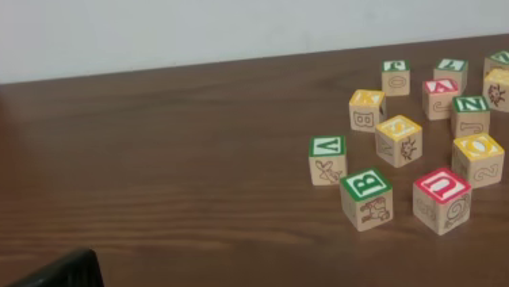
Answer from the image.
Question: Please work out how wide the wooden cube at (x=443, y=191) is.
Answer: 4.5 centimeters

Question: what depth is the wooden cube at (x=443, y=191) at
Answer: 30.6 centimeters

